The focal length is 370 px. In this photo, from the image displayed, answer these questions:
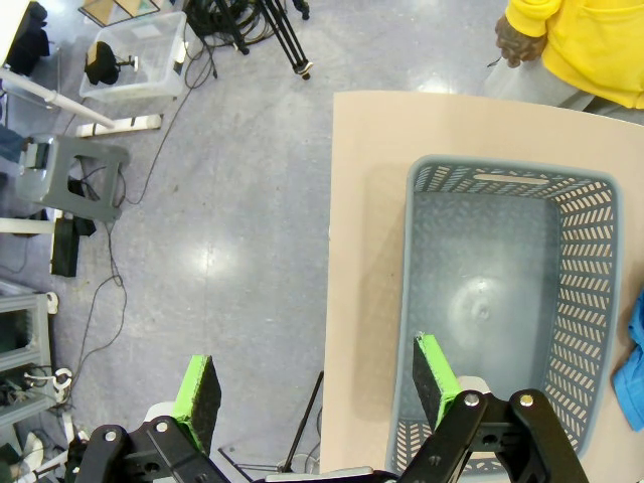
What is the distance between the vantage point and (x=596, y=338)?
0.288 metres

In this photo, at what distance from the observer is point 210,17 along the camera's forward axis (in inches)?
53.98

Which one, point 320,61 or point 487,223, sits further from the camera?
point 320,61

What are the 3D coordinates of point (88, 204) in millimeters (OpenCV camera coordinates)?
(-940, -159, 1250)

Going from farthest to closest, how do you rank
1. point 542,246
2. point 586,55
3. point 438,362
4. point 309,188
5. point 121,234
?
point 121,234 > point 309,188 > point 586,55 > point 542,246 > point 438,362

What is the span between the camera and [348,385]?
16.63 inches

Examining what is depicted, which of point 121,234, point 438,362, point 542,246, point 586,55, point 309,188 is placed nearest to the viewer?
point 438,362

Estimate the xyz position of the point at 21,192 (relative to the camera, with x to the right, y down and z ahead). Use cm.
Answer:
(-116.5, -20.0, 105.7)

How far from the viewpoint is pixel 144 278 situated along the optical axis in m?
1.403

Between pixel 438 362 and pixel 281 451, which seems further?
pixel 281 451

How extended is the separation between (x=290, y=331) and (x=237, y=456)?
0.635 metres

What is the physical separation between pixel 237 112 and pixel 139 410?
1382 millimetres

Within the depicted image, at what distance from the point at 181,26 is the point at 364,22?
2.515 feet

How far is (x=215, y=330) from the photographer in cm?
135.9

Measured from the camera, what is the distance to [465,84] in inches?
48.90

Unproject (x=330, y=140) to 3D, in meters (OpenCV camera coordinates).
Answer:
(0.032, -0.384, 1.310)

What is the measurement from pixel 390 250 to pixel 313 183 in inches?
36.72

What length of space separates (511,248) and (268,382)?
1.163 metres

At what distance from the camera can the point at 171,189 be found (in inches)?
55.05

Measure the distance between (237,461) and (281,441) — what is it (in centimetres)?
24.2

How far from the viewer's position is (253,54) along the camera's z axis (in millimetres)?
1365

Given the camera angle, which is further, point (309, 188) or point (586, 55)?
point (309, 188)

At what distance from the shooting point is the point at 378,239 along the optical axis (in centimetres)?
41.9
